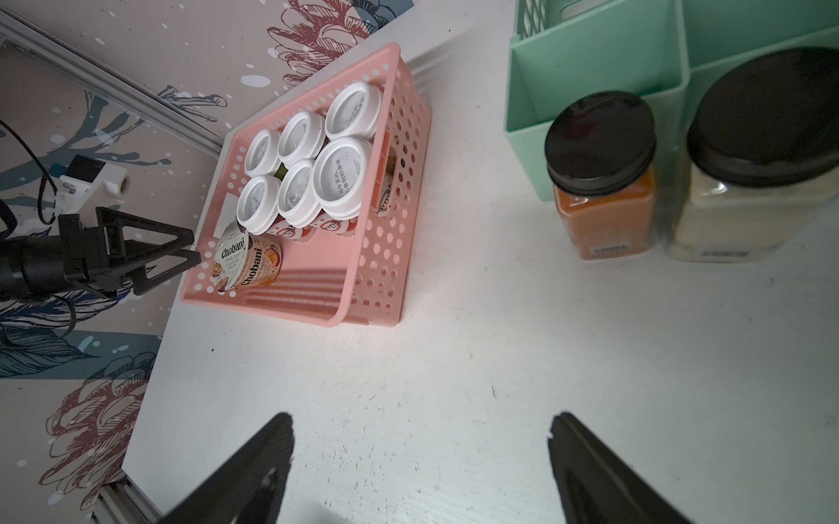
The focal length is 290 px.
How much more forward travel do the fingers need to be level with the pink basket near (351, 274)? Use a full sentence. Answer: Looking down the gripper's axis, the fingertips are behind the pink basket near (351, 274) by 13.5 cm.
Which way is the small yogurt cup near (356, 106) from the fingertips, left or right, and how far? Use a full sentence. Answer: Seen from the wrist camera, the small yogurt cup near (356, 106) is offset from the fingertips by 6.7 cm to the left.
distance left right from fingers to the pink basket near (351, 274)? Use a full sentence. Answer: Seen from the wrist camera, the pink basket near (351, 274) is offset from the fingertips by 5.4 cm to the left.
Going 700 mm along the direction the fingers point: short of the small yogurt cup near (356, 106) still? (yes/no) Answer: no
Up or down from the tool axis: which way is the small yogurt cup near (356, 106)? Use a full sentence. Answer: In gripper coordinates, pointing straight at the small yogurt cup near (356, 106) requires the gripper to move up.
